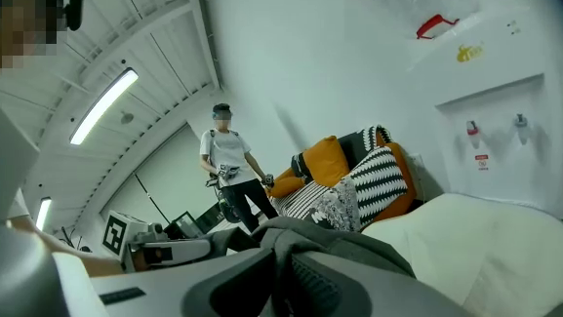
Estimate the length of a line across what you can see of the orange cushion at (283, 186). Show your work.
Actual size ~ 44.8 cm
Endpoints: (268, 192), (303, 180)
Apparent size = sqrt((303 - 268)**2 + (192 - 180)**2) = 37 px
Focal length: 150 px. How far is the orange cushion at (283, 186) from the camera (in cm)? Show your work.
Depth = focal length * actual size / apparent size = 150 * 44.8 / 37 = 181.6 cm
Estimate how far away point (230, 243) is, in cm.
20.2
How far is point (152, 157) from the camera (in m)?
2.72
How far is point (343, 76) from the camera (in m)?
0.69
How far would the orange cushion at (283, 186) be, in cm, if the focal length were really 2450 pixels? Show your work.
Depth = focal length * actual size / apparent size = 2450 * 44.8 / 37 = 2966.5 cm
